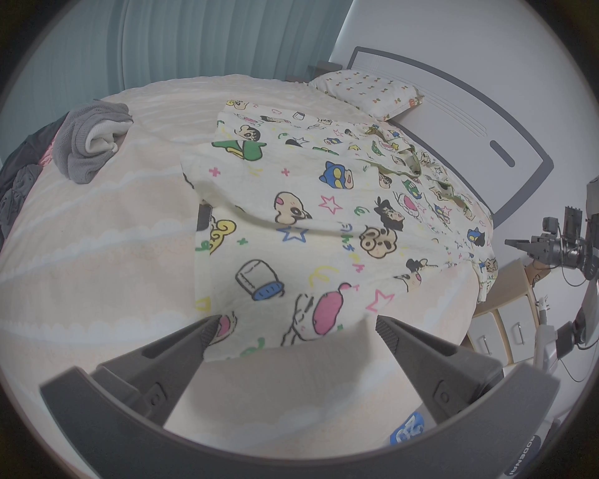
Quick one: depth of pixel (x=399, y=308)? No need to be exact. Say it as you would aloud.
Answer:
eleven centimetres
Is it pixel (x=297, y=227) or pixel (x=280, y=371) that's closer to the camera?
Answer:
pixel (x=280, y=371)
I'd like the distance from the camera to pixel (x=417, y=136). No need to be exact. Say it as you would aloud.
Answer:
sixty-nine centimetres
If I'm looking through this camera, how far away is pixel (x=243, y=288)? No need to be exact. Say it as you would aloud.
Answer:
nine centimetres
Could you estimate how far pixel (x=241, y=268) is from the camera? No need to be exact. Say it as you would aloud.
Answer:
ten centimetres
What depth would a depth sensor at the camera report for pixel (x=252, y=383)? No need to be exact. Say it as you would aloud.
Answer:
seven centimetres
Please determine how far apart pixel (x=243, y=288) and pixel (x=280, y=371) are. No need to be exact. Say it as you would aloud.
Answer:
five centimetres
